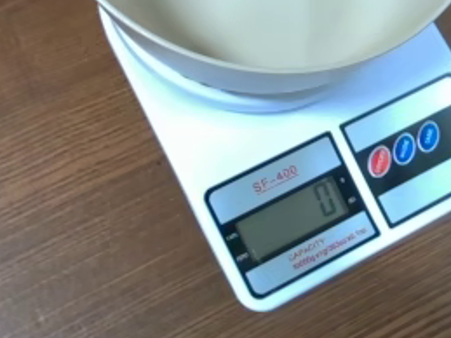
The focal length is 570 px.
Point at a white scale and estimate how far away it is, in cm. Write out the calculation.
Pixel: (314, 182)
Opposite edges: (173, 168), (439, 34)
Apparent span = √((439 − 173)² + (168 − 34)²) = 298 px
Physical span ≈ 14.9 cm
Distance from the camera = focal length × physical span ÷ apparent span = 570 × 14.9 ÷ 298 = 28.5 cm
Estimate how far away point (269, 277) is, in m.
0.258
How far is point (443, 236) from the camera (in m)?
0.291
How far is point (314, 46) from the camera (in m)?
0.260
